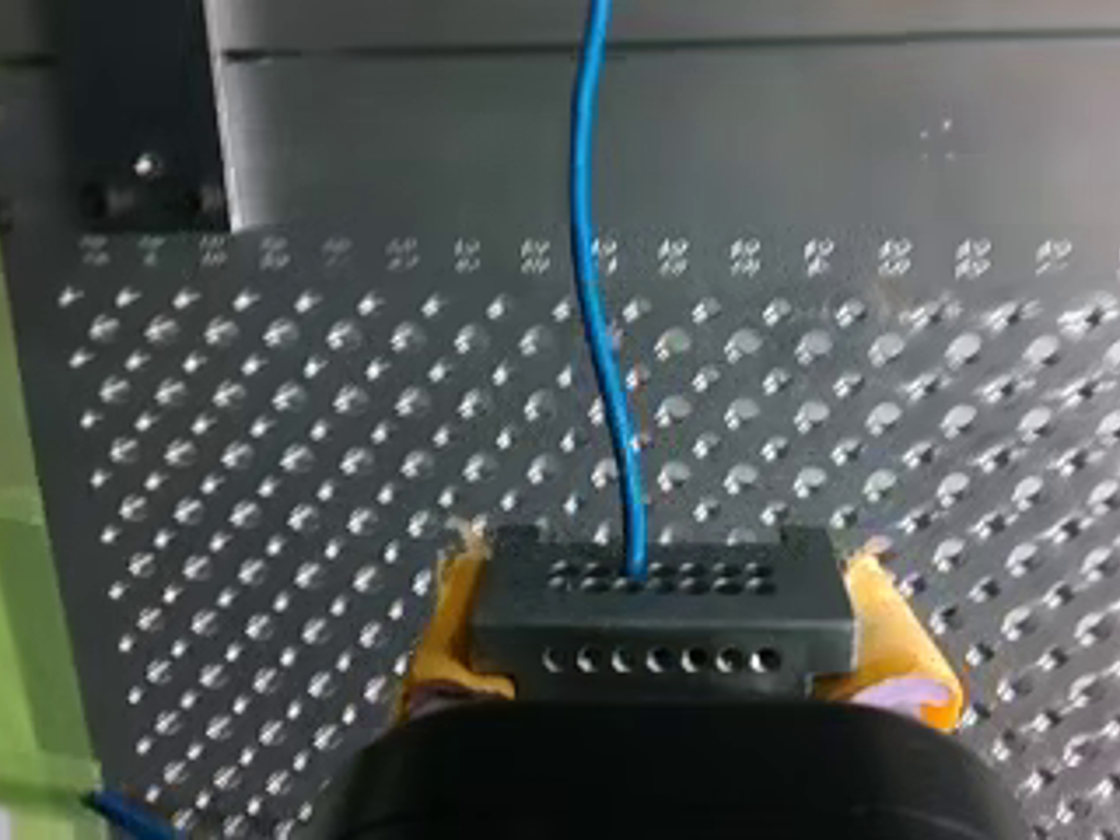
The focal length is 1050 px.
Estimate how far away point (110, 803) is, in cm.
38.4
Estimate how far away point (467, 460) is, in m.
0.321
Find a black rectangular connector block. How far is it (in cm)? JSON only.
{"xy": [729, 628], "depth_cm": 10.9}
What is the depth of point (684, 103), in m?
0.280
